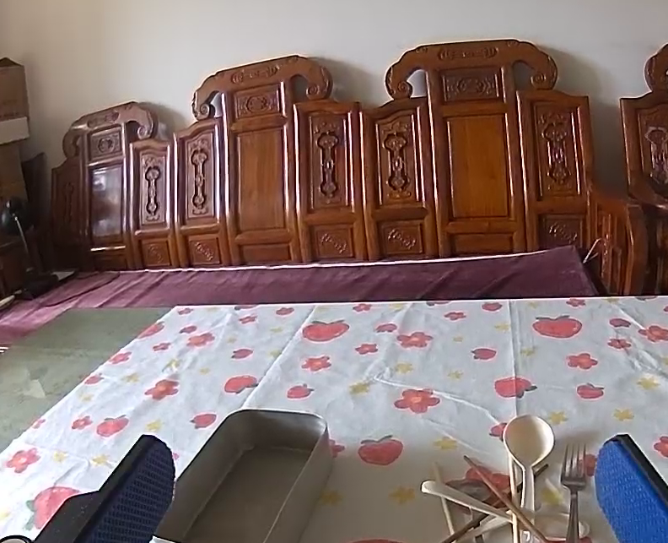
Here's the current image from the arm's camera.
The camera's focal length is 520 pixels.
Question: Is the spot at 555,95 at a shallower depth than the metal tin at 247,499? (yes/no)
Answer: no

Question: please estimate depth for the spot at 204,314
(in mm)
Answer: 1038 millimeters

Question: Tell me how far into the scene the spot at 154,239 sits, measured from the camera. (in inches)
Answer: 74.1 inches

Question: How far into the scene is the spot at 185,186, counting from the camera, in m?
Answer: 1.823 meters

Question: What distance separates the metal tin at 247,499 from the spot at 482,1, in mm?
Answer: 1511 millimeters

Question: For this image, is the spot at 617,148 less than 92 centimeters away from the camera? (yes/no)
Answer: no

